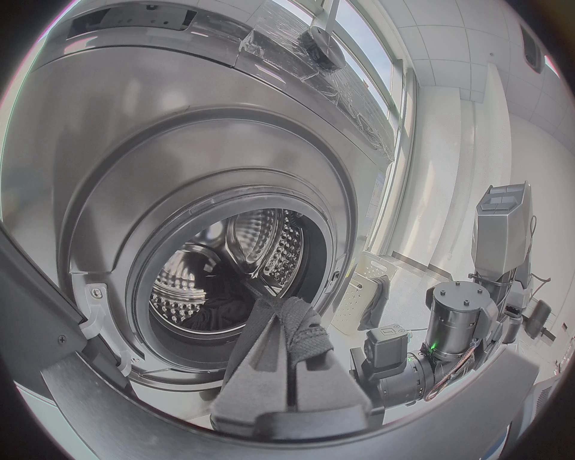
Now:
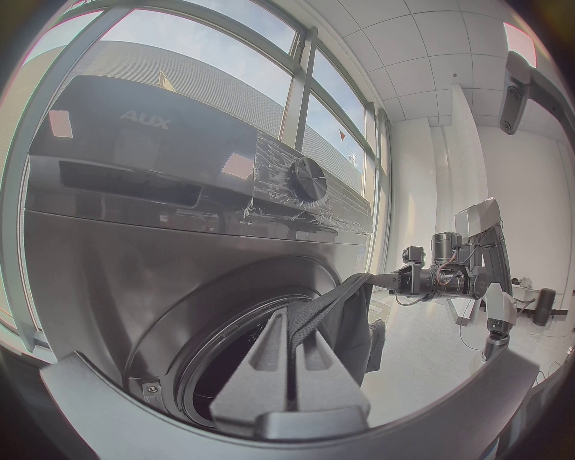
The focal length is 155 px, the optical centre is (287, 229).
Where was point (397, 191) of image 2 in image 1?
[418, 156]
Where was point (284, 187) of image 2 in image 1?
[294, 41]
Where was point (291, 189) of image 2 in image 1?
[302, 47]
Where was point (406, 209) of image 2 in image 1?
[424, 176]
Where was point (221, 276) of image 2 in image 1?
[196, 111]
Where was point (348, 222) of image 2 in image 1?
[369, 126]
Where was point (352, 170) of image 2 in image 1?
hidden
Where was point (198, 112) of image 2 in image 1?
out of view
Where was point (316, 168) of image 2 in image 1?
[333, 44]
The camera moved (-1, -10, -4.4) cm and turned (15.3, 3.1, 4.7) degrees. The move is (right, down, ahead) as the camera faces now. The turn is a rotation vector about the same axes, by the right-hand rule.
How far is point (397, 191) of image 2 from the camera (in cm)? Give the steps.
Match in image 1: (418, 156)
Lens distortion: too large to triangulate
Estimated depth ≈ 199.0 cm
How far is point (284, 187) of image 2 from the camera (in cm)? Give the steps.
Match in image 1: (294, 41)
Lens distortion: too large to triangulate
Estimated depth ≈ 17.6 cm
